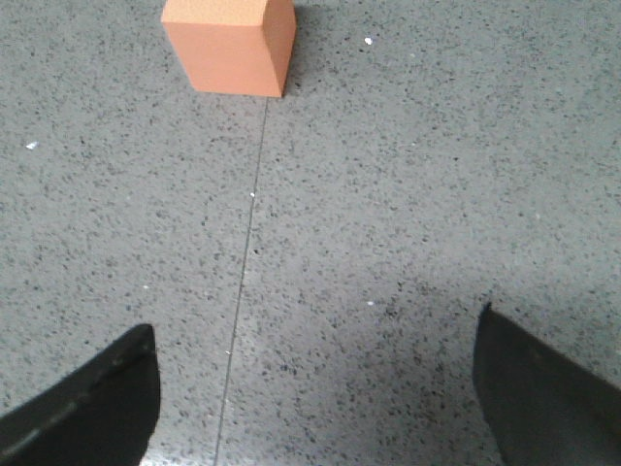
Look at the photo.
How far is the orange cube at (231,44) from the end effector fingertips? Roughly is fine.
~214 mm.
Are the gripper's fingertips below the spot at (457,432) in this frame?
No.
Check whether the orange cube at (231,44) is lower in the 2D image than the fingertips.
No.
